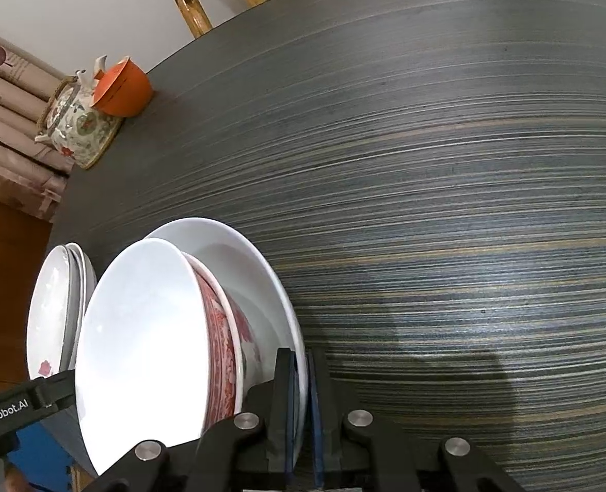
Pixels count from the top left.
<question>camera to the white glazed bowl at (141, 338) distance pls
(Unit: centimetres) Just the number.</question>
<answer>14.7</answer>
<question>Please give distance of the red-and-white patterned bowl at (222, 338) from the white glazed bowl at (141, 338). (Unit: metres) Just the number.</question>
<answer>0.073</answer>
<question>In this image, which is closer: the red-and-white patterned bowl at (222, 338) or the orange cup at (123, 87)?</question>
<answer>red-and-white patterned bowl</answer>
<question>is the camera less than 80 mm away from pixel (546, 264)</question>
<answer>no</answer>
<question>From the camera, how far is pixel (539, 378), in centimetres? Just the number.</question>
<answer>10.2</answer>
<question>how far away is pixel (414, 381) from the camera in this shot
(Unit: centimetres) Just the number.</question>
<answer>12.8</answer>
